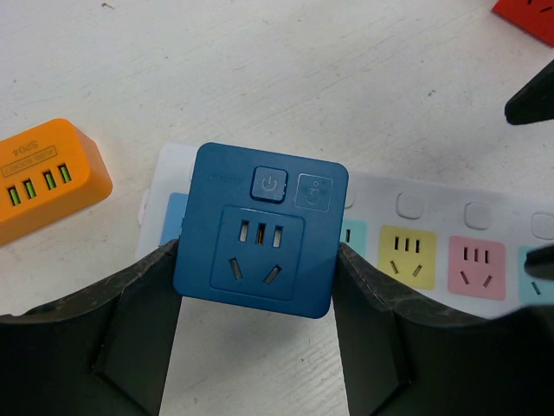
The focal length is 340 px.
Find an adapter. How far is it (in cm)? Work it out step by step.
Location: (54, 175)
Opposite edges: (20, 133), (58, 219)
Span in pixels = sqrt((58 - 20)**2 + (219 - 133)**2) = 94 px
Physical span ~ 5.6 cm
Distance from the camera = focal length * physical span / span in pixels = 340 * 5.6 / 94 = 20.3 cm
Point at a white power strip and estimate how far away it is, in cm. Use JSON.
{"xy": [454, 243], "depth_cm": 20.1}
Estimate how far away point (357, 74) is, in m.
0.257
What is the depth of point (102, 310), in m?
0.076
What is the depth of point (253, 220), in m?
0.127
